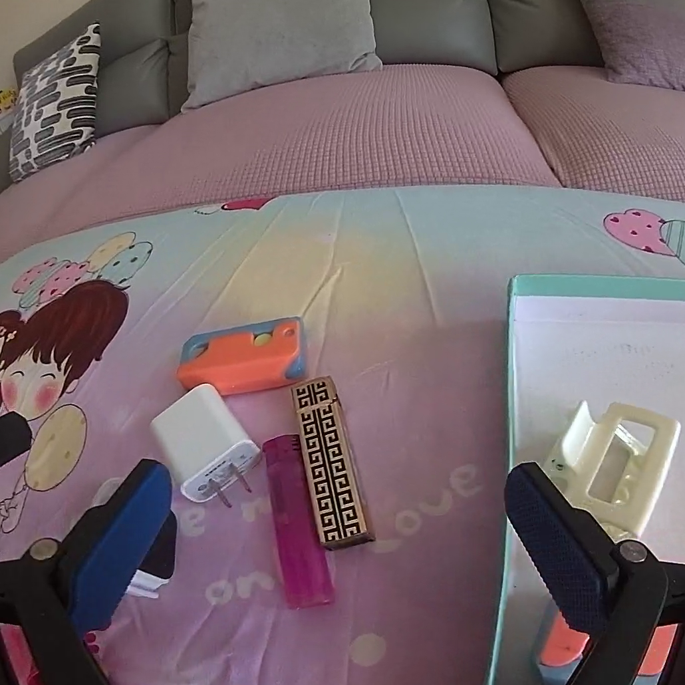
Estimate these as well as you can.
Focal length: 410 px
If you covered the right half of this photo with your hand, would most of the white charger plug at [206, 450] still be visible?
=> yes
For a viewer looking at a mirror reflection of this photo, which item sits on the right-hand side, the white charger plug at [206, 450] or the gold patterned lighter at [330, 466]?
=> the white charger plug
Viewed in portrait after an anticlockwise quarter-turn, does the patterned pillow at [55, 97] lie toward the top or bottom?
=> bottom
